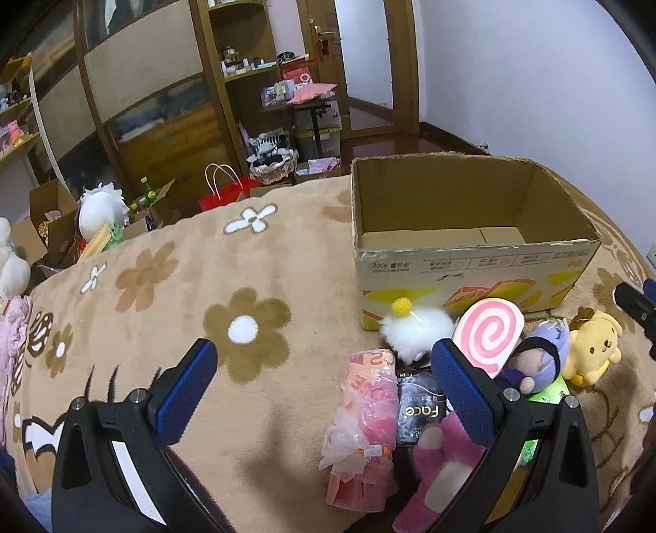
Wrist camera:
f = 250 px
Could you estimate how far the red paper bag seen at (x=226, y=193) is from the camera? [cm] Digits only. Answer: 85.6
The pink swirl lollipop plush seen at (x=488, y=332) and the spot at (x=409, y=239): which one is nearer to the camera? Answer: pink swirl lollipop plush seen at (x=488, y=332)
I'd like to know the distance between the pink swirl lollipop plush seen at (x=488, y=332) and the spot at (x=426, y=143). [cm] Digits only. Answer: 208.6
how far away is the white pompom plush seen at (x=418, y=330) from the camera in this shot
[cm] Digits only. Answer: 17.9
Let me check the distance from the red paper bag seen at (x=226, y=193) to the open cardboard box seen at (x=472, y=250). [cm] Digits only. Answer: 88.6
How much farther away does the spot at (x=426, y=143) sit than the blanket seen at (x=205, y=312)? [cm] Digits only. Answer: 151.2
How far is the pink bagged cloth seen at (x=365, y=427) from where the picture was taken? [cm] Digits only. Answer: 15.3
